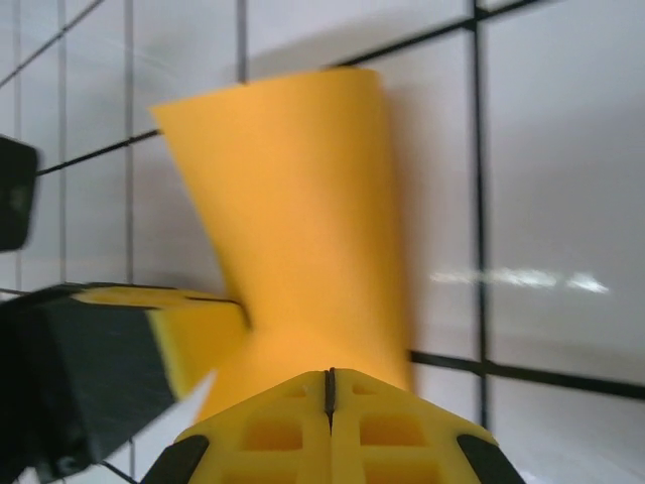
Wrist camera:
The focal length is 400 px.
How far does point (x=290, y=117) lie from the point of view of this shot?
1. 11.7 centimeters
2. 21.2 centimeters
1.
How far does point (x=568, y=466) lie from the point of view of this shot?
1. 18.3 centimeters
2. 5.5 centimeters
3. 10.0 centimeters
3.
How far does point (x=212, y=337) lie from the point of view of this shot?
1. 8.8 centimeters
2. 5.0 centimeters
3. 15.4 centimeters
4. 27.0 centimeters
3.
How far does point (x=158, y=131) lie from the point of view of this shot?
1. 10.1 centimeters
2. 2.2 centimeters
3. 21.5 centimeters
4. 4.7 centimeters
3.
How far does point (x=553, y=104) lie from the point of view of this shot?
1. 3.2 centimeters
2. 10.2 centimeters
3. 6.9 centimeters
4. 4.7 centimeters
2.
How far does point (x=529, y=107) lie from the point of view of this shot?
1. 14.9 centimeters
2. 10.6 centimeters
2.
